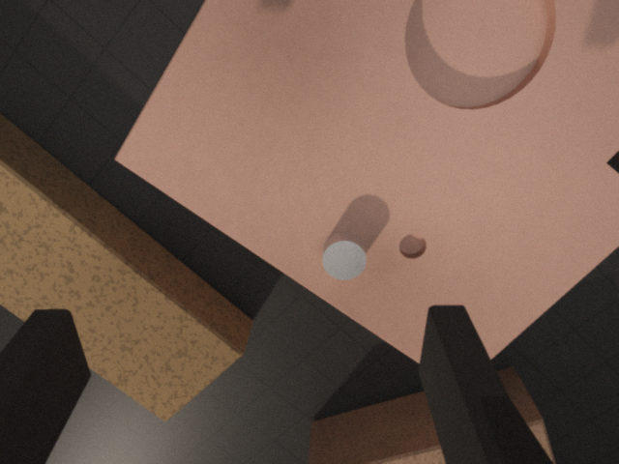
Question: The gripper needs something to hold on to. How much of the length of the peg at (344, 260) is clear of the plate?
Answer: 7 millimetres.

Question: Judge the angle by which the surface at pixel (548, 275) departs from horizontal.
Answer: 0°.

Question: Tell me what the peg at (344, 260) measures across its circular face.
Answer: 12 millimetres.

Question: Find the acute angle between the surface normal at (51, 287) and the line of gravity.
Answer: 0°.

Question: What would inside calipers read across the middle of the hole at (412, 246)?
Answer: 8 millimetres.

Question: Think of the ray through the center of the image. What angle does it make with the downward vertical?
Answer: 22°.

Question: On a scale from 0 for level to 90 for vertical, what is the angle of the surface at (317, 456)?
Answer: 90°.

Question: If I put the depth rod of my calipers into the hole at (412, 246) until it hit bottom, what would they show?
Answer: 3 millimetres.

